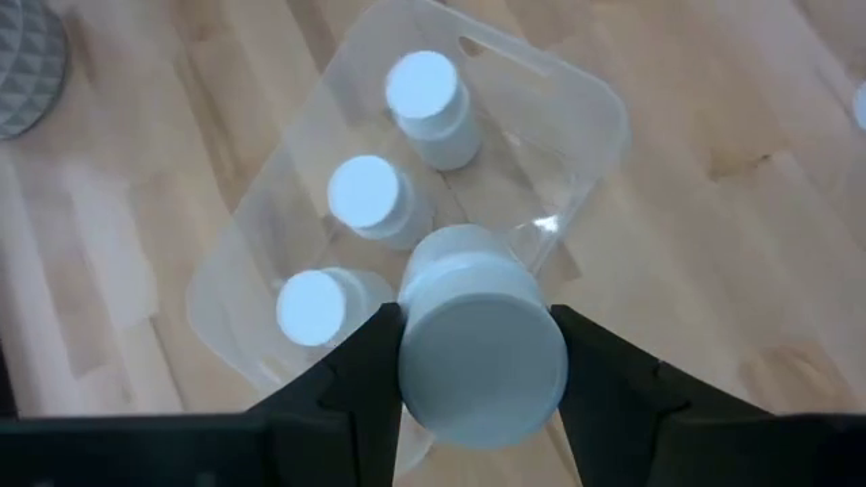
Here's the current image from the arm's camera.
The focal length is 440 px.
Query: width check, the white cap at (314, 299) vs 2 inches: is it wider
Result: Nope.
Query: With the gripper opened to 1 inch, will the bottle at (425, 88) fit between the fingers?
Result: Nope.
